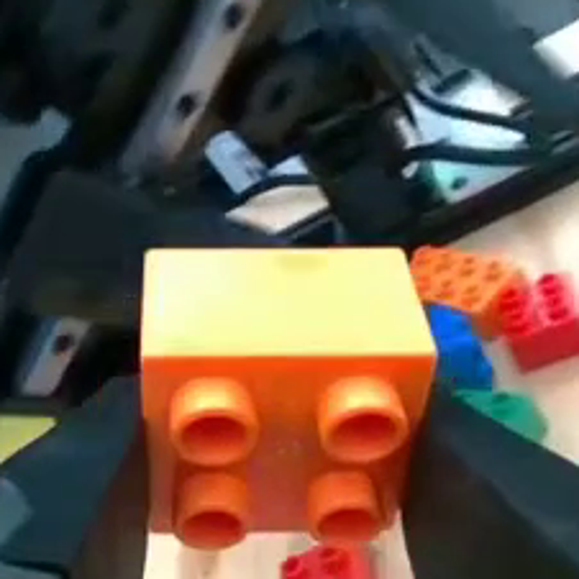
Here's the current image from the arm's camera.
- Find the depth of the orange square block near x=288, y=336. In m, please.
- 0.090 meters
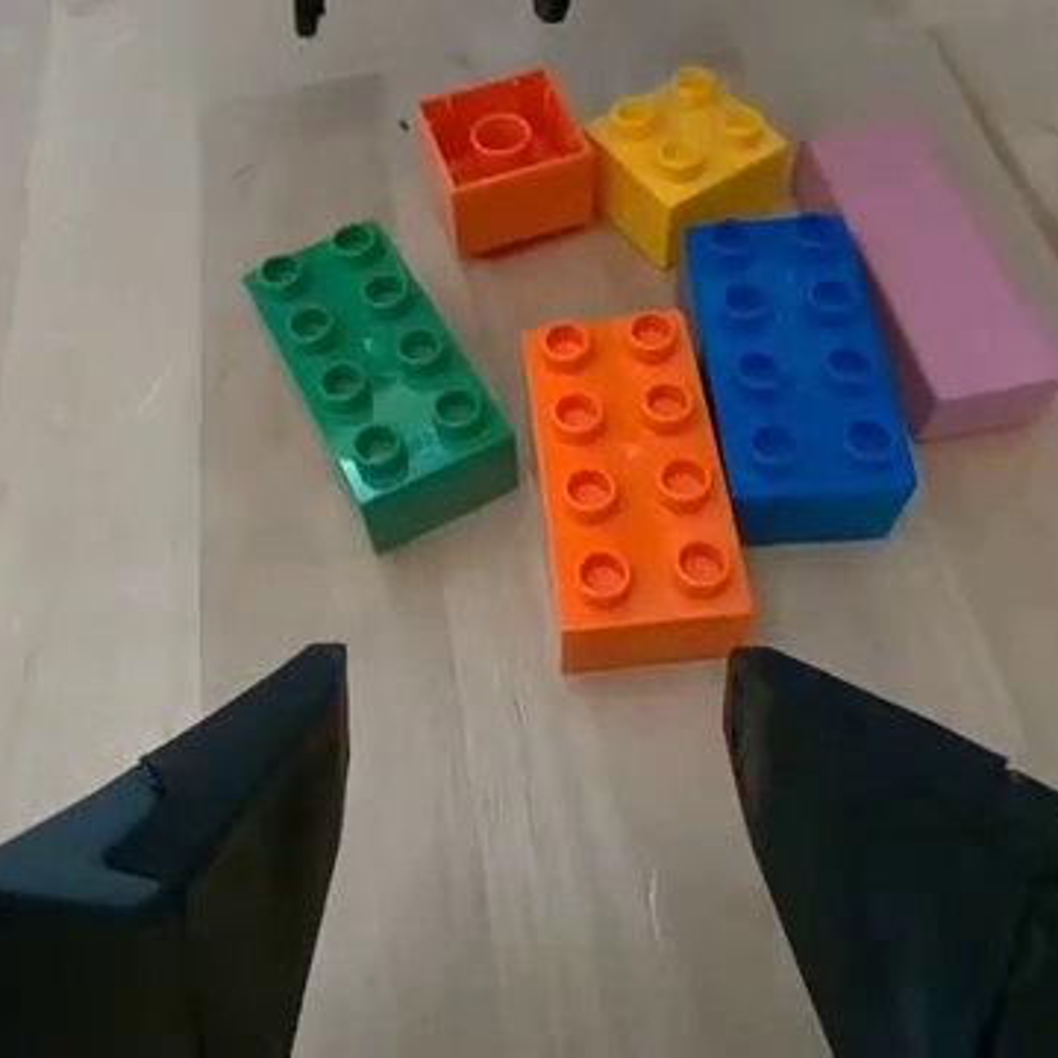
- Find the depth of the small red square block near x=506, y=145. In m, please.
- 0.213 meters
